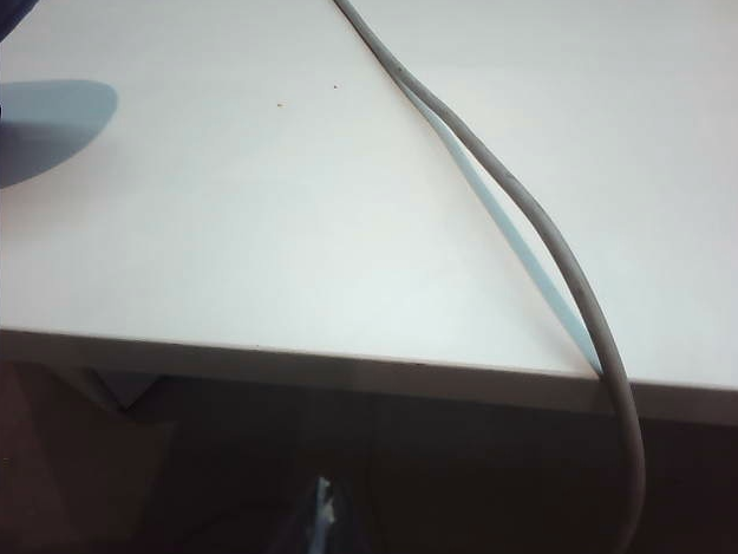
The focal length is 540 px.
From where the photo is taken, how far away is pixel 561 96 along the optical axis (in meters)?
0.309

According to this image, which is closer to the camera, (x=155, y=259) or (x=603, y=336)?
(x=603, y=336)

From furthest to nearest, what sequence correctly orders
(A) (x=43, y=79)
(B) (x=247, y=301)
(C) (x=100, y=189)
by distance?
(A) (x=43, y=79)
(C) (x=100, y=189)
(B) (x=247, y=301)

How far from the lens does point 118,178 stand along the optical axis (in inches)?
10.89

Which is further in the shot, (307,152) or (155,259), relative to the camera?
(307,152)

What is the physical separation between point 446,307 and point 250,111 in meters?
0.181

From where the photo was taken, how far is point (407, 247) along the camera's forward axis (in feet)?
0.764

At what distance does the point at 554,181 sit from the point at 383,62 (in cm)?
15.1

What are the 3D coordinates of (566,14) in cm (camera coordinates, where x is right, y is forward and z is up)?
(14.0, 38.0, 18.6)

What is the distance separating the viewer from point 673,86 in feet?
1.015

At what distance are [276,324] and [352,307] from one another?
0.030 meters

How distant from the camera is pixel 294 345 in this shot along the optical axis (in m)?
0.200

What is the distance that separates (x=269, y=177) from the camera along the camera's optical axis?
271 mm

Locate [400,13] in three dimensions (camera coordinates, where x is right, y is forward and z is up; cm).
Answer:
(2.3, 39.6, 19.3)

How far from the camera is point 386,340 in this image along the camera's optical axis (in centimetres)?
20.0

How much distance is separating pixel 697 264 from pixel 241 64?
0.289 meters

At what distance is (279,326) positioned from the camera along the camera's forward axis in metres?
0.207
